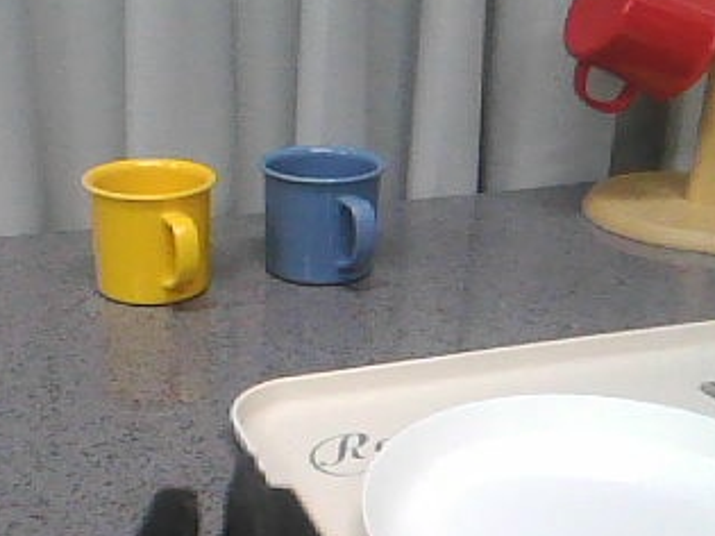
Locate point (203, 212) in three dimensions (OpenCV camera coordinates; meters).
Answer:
(-0.088, -0.032, 0.633)

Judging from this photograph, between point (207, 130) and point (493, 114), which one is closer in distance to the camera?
point (207, 130)

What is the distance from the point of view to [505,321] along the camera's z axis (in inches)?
24.92

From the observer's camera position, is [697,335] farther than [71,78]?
No

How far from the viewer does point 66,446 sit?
1.573 ft

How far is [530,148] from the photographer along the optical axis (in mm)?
879

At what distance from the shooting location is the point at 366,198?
659 millimetres

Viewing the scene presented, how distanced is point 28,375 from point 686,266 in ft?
1.356

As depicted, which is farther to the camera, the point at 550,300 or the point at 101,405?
the point at 550,300

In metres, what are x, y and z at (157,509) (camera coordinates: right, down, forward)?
(-0.022, 0.027, 0.120)

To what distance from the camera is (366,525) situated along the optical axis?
0.392 meters

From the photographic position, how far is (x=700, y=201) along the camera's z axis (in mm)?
807

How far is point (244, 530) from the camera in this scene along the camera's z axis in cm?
11.4

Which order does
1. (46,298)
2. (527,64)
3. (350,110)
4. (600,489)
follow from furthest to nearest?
(527,64)
(350,110)
(46,298)
(600,489)

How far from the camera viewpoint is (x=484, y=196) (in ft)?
2.844

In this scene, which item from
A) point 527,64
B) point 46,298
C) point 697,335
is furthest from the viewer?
point 527,64

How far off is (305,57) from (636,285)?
274 mm

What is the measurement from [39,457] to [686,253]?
0.458 meters

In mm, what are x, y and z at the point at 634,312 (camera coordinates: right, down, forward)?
(155, 26, 653)

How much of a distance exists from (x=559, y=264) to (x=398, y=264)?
0.331 feet

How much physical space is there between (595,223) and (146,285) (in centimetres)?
33.4

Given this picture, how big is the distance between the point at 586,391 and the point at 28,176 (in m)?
0.400

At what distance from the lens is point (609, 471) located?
1.542 feet
